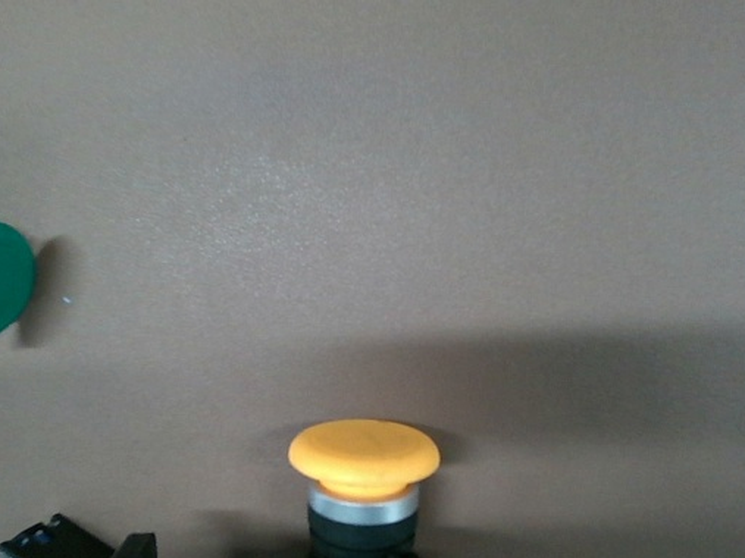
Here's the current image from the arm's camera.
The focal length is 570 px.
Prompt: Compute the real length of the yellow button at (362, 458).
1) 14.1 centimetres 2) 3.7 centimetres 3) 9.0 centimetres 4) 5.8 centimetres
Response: 2)

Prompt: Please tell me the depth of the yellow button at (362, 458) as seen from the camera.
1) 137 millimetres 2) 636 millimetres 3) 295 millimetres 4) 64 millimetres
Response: 1)

